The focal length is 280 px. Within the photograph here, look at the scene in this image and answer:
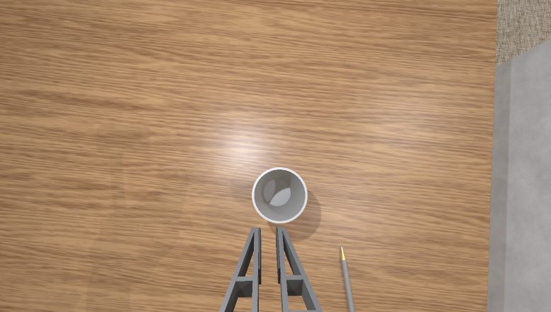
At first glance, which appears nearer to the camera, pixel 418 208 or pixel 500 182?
pixel 418 208

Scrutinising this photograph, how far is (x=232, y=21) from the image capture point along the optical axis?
50.9cm

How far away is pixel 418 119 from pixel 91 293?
64.2 centimetres

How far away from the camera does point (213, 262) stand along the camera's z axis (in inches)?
18.31

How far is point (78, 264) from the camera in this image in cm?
45.9

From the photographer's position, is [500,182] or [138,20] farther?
[500,182]

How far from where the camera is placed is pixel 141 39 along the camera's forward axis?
502 mm

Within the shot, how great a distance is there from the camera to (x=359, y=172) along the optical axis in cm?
48.7

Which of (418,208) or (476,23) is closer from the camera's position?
(418,208)

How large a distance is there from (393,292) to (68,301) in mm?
550

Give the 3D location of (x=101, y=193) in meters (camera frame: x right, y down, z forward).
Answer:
(-0.305, 0.067, 0.472)

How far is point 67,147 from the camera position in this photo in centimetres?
47.8

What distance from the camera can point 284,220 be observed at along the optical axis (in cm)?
36.6

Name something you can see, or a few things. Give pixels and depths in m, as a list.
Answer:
- cup [279, 195]: 0.476 m
- pen [347, 286]: 0.458 m

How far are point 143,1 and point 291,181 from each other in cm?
43.3

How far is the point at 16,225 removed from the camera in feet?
1.516

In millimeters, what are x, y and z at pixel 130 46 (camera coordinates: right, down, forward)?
(-268, -201, 500)

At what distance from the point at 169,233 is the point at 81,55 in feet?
1.195
